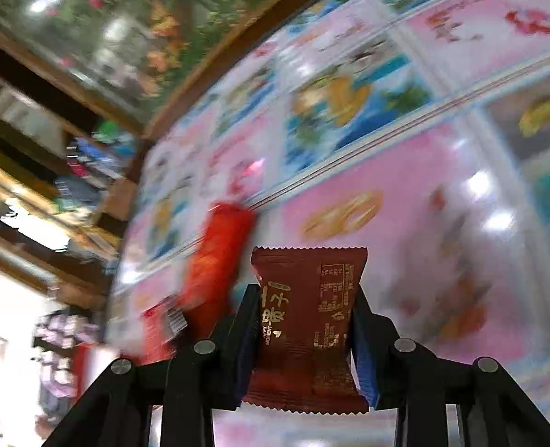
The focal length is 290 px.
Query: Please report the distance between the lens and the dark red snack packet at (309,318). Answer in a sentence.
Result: The distance between the lens and the dark red snack packet at (309,318) is 9.2 centimeters.
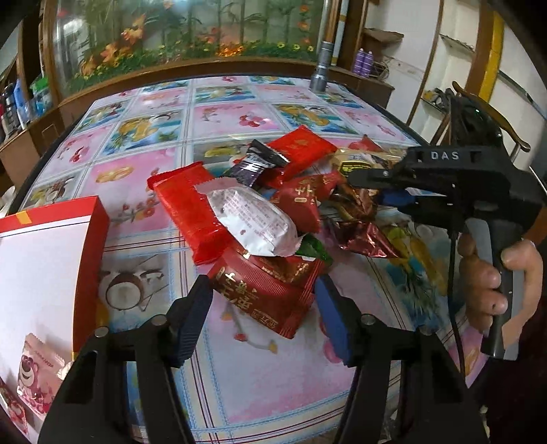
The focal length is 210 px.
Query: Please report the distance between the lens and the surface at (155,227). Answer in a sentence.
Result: The distance between the lens and the surface at (155,227) is 16.0 centimeters.
